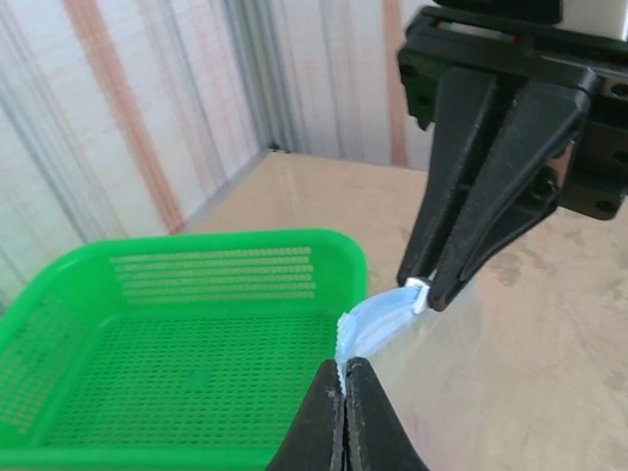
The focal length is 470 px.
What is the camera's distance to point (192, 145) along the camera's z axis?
765mm

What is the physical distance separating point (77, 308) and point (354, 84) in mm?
551

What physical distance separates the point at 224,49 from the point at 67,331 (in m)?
0.50

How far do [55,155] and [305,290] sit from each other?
339 mm

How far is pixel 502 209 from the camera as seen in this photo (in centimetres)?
15.2

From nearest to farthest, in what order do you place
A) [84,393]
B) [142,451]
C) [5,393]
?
1. [142,451]
2. [5,393]
3. [84,393]

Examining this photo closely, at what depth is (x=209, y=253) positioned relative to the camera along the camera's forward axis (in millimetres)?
553

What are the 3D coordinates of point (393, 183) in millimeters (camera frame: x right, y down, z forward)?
(129, -84, 750)

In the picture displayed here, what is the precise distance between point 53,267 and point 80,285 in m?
0.04

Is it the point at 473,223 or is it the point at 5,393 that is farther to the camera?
the point at 5,393

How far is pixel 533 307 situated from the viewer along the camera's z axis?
521 mm

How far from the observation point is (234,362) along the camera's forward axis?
52.4 cm

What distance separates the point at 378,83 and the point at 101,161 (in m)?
0.45

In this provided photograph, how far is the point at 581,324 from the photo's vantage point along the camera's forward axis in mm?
494

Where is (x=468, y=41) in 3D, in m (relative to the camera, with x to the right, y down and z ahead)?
(0.057, -0.071, 0.166)

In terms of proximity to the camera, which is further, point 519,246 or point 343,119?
point 343,119

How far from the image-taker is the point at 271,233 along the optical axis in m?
0.54

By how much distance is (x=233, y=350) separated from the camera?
536mm

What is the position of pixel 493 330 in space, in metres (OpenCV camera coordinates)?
(0.197, 0.104, 0.507)

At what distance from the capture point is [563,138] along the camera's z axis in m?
0.15

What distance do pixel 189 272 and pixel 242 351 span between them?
0.381 feet

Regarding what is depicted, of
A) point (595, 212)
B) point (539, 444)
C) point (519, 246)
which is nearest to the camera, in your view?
point (595, 212)

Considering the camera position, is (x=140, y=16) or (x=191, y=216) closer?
(x=140, y=16)
